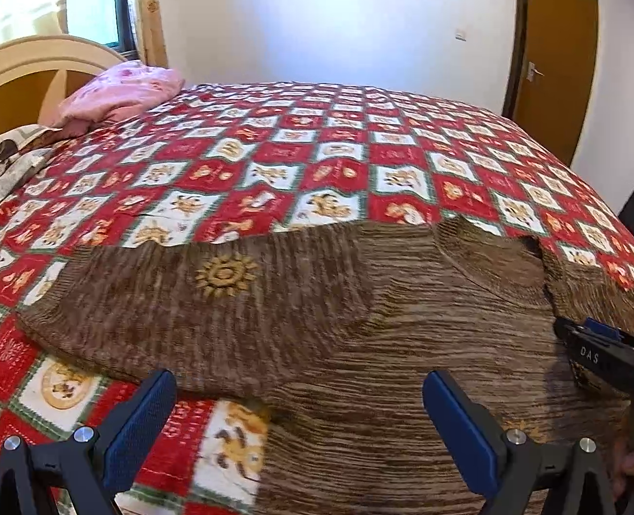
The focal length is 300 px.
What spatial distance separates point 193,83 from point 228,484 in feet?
7.416

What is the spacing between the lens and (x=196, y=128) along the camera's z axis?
1.889 feet

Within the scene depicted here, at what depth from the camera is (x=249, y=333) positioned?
0.196 metres

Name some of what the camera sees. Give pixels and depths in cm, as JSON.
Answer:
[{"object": "pink pillow", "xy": [126, 92], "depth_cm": 78.2}, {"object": "small sweater", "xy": [344, 320], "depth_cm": 20.3}]

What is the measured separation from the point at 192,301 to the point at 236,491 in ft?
0.477

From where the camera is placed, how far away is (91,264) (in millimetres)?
235

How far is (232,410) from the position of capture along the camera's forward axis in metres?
0.150

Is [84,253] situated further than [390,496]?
Yes

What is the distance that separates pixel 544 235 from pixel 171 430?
0.455 metres

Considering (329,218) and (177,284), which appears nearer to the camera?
(177,284)

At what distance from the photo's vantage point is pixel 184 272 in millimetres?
240

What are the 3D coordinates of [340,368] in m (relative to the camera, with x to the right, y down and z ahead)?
(0.015, 0.068, 0.173)

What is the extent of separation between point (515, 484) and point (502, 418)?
0.134m

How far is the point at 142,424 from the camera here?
6.8cm

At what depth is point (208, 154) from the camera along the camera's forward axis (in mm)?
448

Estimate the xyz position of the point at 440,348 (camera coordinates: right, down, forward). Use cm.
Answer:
(8.5, 6.1, 18.5)

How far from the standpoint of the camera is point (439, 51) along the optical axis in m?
1.519

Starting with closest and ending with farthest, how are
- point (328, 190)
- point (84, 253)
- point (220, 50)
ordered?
point (84, 253), point (328, 190), point (220, 50)
